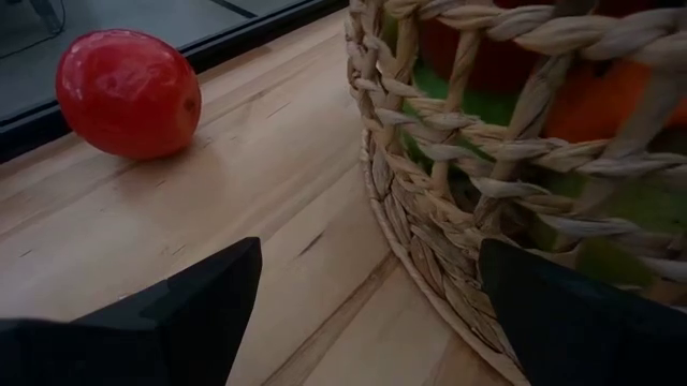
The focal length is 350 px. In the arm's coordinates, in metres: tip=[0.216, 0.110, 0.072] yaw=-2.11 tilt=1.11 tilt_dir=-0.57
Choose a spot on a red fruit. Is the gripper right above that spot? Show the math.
Red fruit: pixel (127, 87)
Going straight down, the gripper lands at: (359, 345)
Error right in the image ≈ -0.132 m
Error up in the image ≈ 0.115 m
Image right, in the arm's axes = (cos(yaw), sin(yaw)) = (cos(-2.11), sin(-2.11)) = (-0.513, -0.858)
Image up, in the arm's axes = (-sin(yaw), cos(yaw)) = (0.858, -0.513)
Move = error right × image right + error up × image up = -0.132 × (-0.513, -0.858) + 0.115 × (0.858, -0.513) = (0.166, 0.054) m
New position = tip + move = (0.216, 0.110) + (0.166, 0.054) = (0.382, 0.164) m
Length of the move = √(0.166² + 0.054²) = 0.175 m
Lined up (within 0.02 m)? 0.175 ≥ 0.02, so no
